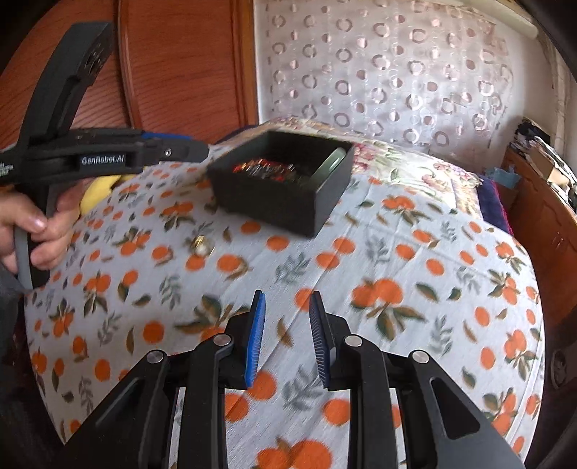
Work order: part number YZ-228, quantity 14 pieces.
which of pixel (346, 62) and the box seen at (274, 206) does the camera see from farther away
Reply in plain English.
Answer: Pixel (346, 62) sits farther back.
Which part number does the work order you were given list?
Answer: The work order lists part number YZ-228.
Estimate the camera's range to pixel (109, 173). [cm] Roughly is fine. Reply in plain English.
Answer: Around 9 centimeters.
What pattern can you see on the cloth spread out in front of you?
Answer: The cloth has orange flowers or fruit and grey-green leaves on a white background.
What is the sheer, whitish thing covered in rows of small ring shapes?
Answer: It is a curtain hanging at the back of the room.
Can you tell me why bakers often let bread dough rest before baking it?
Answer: Resting lets the yeast make gas, so the dough rises and the bread turns out lighter.
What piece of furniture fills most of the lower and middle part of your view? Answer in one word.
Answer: Table
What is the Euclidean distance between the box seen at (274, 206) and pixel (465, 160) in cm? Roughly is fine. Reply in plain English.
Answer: Roughly 210 centimeters.
